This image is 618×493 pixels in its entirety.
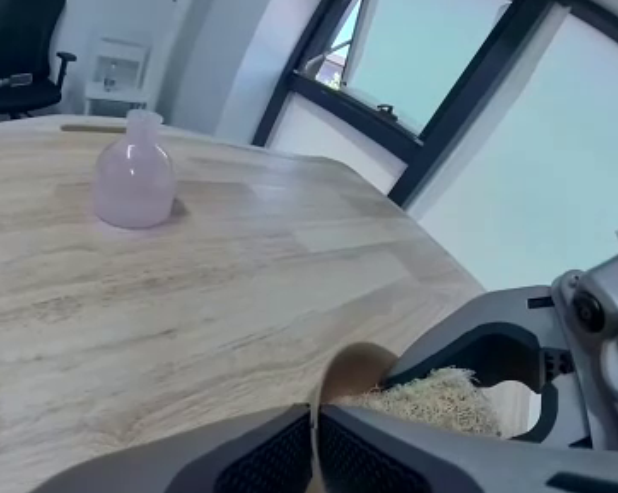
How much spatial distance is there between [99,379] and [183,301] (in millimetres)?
79

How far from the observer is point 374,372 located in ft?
0.47

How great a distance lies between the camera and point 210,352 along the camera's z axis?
0.511ft

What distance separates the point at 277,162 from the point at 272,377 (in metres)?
0.45

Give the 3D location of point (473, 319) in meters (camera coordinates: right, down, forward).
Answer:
(0.091, 0.039, 0.123)

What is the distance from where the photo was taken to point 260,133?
150.4cm

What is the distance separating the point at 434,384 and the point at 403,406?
1.9cm

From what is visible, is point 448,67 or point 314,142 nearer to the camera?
point 448,67

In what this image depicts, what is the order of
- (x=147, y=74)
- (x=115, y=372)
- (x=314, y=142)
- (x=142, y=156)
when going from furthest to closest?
(x=147, y=74)
(x=314, y=142)
(x=142, y=156)
(x=115, y=372)

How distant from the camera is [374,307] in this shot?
0.28 m

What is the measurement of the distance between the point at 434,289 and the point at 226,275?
354 mm

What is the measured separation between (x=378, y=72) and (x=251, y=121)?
748mm

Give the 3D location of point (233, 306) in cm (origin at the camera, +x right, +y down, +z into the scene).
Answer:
(-6.0, 4.6, 19.5)

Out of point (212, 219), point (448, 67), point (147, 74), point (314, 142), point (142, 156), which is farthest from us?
point (147, 74)

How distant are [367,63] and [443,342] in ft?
5.31

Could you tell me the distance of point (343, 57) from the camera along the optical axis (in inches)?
54.52

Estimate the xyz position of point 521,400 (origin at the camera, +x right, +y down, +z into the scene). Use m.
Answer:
(0.320, 0.222, 0.275)

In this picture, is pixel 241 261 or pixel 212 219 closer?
pixel 241 261

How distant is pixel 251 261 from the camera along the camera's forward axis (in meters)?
0.25

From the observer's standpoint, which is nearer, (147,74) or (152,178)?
(152,178)

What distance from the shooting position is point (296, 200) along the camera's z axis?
41.3 cm

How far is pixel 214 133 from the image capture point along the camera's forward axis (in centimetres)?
135.8

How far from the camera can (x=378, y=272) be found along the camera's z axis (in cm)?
35.7
